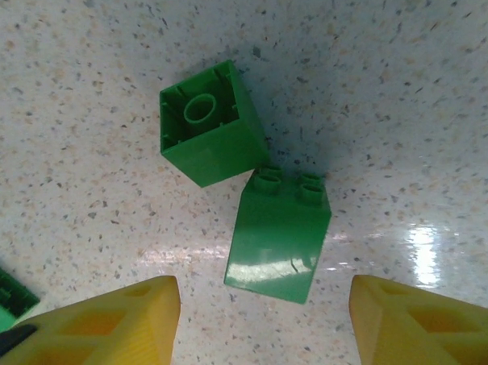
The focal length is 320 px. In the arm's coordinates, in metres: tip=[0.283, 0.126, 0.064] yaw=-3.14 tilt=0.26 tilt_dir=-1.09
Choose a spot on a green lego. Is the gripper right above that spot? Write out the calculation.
Green lego: pixel (212, 131)
Going straight down, the gripper lands at: (270, 258)
Gap right in the image ≈ -0.019 m
Gap up in the image ≈ 0.045 m
Image right, in the arm's axes = (cos(yaw), sin(yaw)) = (cos(-3.14), sin(-3.14)) = (-1.000, -0.002)
Image up, in the arm's axes = (-sin(yaw), cos(yaw)) = (0.002, -1.000)
Move = gap right × image right + gap up × image up = -0.019 × (-1.000, -0.002) + 0.045 × (0.002, -1.000) = (0.019, -0.045) m
Target = tip + move = (0.283, 0.126) + (0.019, -0.045) = (0.302, 0.081) m
Distance to move = √(0.019² + (-0.045)²) = 0.049 m
Lined up (within 0.02 m)? 0.049 ≥ 0.02, so no
